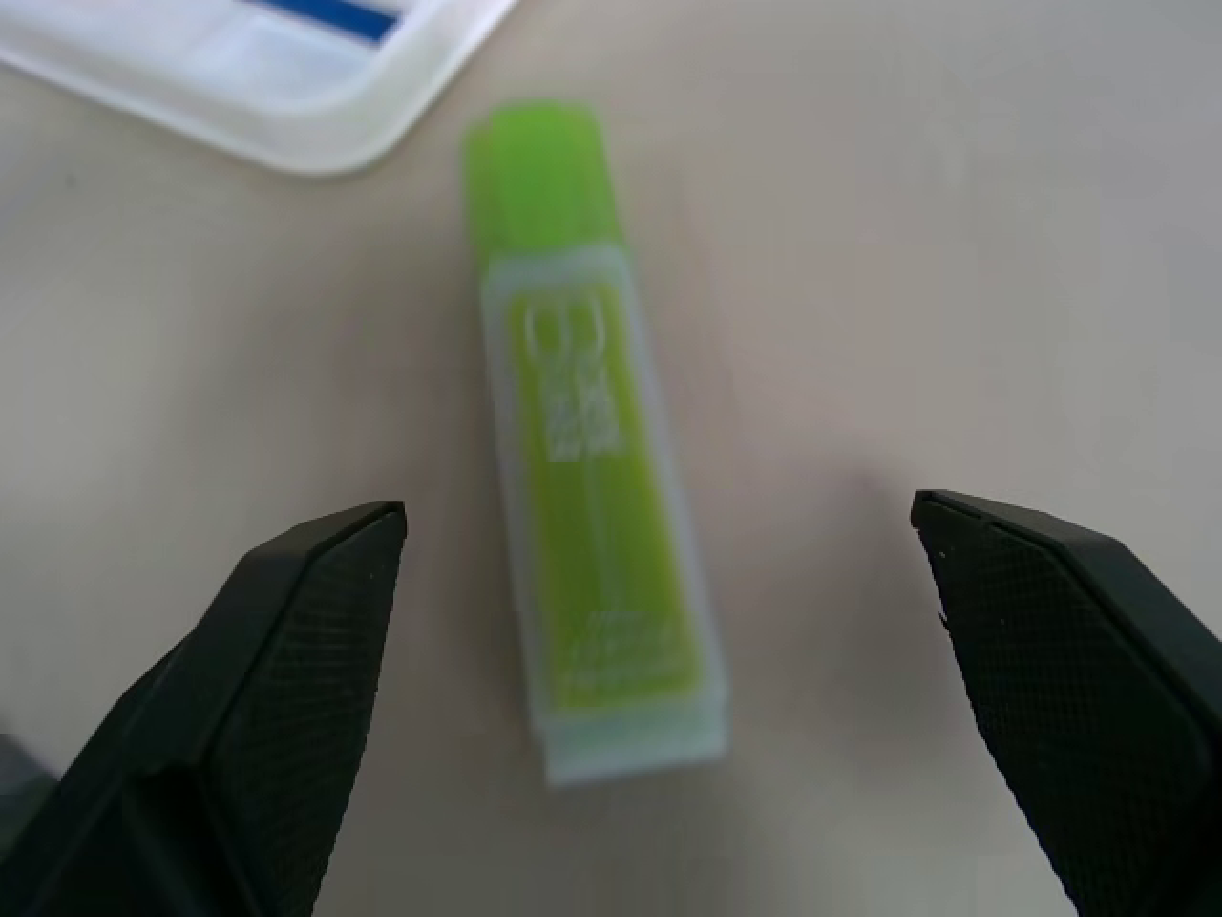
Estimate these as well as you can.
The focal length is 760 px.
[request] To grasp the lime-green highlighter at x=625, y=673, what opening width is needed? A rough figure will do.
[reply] 1in.
